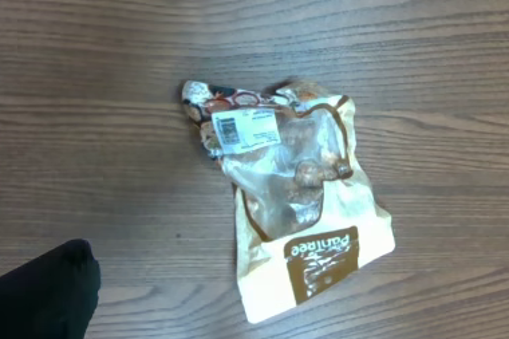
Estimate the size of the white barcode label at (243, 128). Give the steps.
Actual size ≈ 4.7 cm
Endpoints: (217, 135), (274, 121)
Size in the image = √((274 - 217)² + (135 - 121)²) = 59 px
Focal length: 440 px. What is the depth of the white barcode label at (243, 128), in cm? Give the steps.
Depth = focal length · actual size / size in the image = 440 · 4.7 / 59 = 35.1 cm
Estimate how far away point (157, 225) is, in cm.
37.8
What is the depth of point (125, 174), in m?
0.368
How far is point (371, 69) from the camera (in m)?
0.413
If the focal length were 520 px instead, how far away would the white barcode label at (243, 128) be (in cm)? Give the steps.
Depth = focal length · actual size / size in the image = 520 · 4.7 / 59 = 41.4 cm
